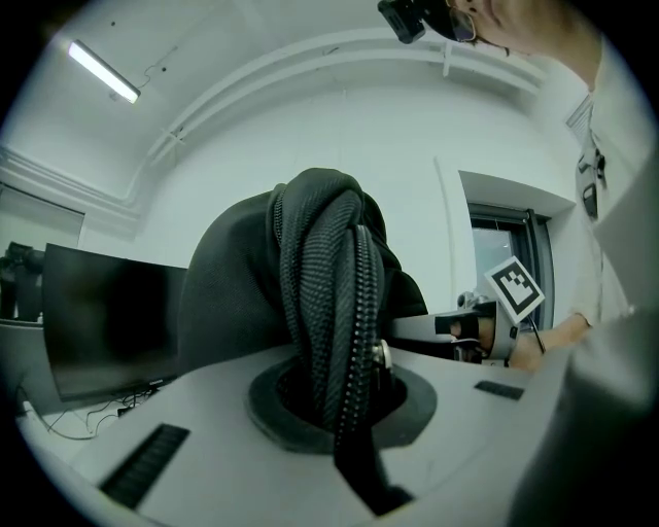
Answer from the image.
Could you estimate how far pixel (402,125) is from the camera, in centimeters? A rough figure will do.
Looks like 72 cm.
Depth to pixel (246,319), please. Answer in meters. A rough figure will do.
0.10 m, roughly.
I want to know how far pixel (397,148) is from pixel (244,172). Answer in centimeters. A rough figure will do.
I get 103 cm.
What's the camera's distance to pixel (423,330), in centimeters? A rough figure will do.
Pixel (423,330) sits about 14 cm away.
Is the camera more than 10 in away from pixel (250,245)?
No
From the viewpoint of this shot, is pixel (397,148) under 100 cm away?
Yes
